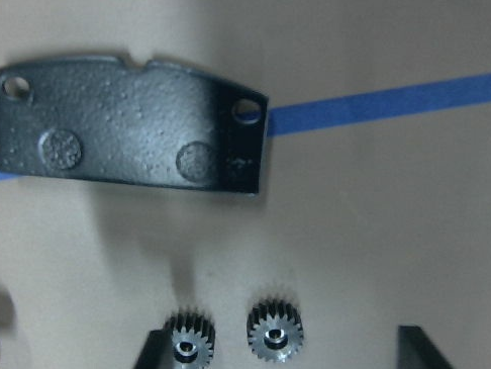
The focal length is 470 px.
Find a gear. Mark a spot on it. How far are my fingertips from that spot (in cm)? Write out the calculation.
Where the fingertips would meet: pixel (283, 346), depth ≈ 16.0 cm
Gear: pixel (275, 326), depth ≈ 18.4 cm
Forward = object depth − fingertip depth = 18.4 − 16.0 = 2.4 cm
Right of the fingertips ≈ -0.1 cm
Down from the fingertips ≈ 0.0 cm
Total distance = √(forward² + right² + down²) = √(2.4² + (-0.1)² + 0.0²) = 2.4 cm
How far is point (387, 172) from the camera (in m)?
0.172
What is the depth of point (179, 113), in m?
0.155
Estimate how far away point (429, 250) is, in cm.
18.1
